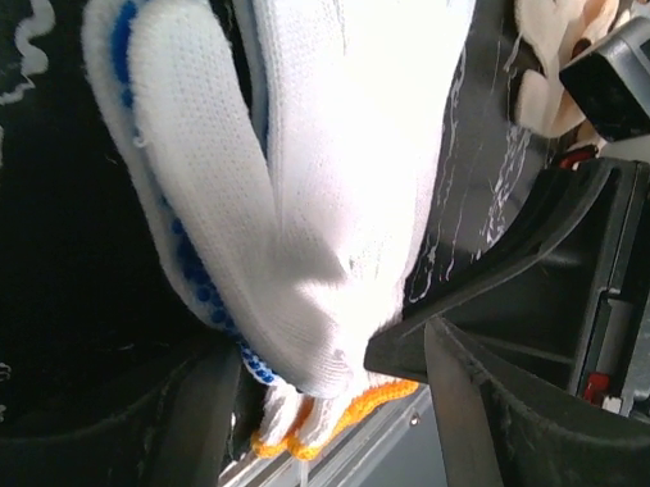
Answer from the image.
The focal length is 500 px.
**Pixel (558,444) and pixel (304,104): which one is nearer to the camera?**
Pixel (558,444).

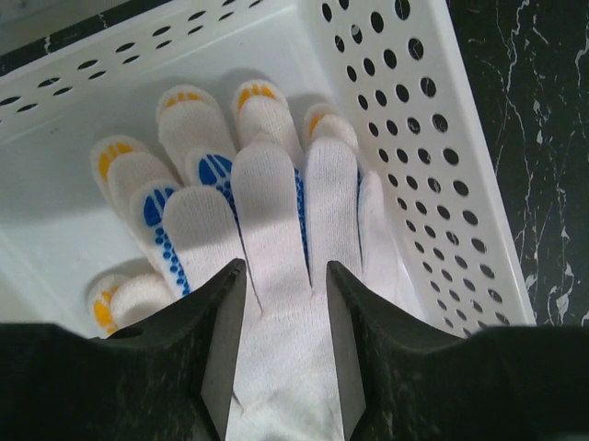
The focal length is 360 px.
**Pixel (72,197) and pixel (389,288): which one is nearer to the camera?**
Pixel (72,197).

